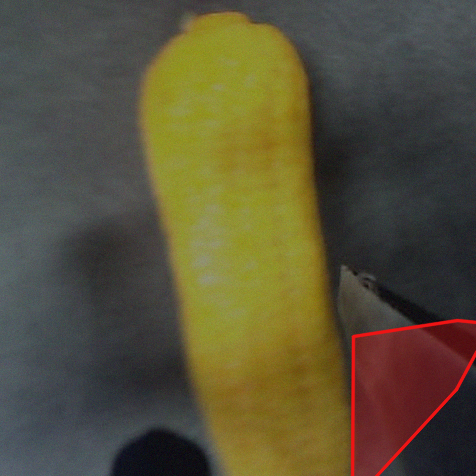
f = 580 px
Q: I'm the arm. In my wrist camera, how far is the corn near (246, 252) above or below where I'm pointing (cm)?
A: up 0.7cm
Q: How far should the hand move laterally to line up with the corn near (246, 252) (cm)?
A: right 2.1cm
